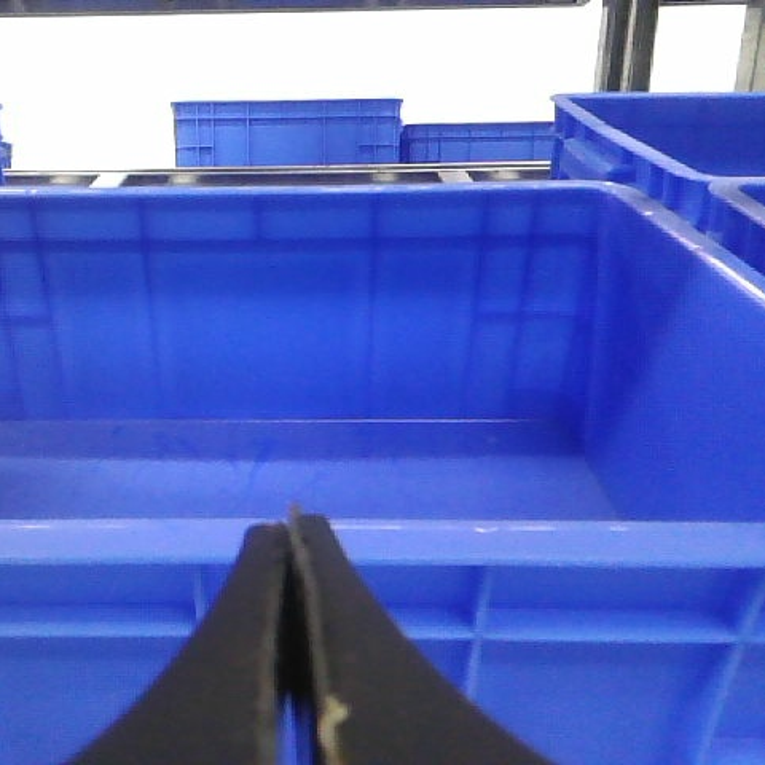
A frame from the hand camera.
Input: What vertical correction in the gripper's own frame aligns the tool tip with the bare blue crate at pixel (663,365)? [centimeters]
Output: down: 6.4cm
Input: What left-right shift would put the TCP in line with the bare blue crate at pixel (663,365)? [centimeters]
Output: right: 18.4cm
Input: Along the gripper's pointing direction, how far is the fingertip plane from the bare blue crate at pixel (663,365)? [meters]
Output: 0.263m
